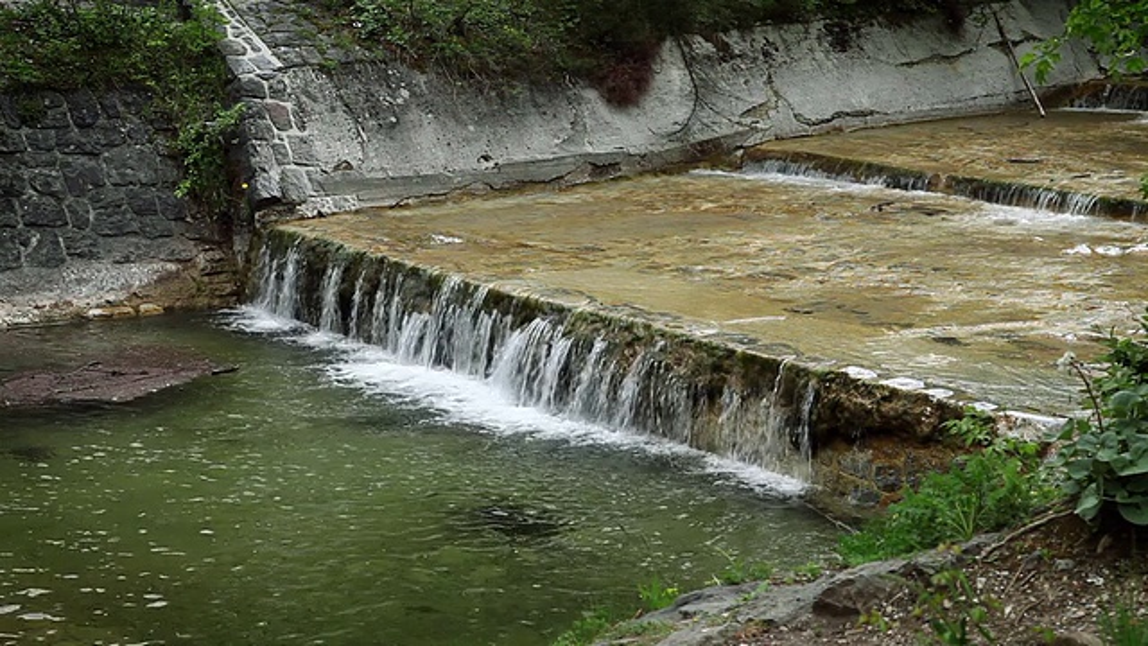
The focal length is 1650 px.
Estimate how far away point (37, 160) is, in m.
12.41
